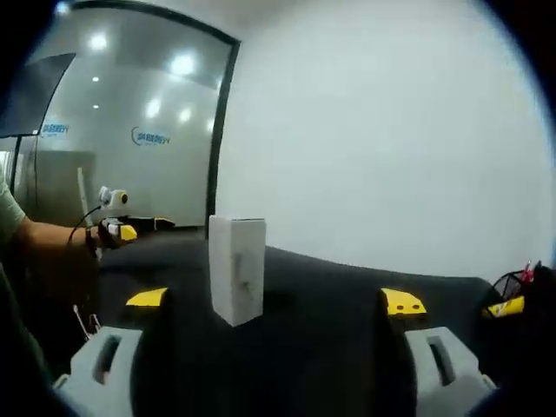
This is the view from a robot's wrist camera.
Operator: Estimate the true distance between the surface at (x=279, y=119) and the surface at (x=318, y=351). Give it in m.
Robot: The distance is about 0.877 m.
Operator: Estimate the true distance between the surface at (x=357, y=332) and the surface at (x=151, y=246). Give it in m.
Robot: The distance is about 0.752 m.
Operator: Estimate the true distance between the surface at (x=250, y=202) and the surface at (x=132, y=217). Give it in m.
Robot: The distance is about 0.620 m.
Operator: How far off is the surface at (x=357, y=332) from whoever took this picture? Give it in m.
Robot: 0.229 m.
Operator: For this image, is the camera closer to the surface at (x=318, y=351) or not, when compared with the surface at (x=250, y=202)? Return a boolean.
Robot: True
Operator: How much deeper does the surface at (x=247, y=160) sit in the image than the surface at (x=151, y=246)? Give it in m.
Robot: Approximately 0.326 m.
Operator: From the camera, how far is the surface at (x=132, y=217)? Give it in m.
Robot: Roughly 0.343 m.
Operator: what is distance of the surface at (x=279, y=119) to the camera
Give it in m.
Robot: Approximately 0.807 m.
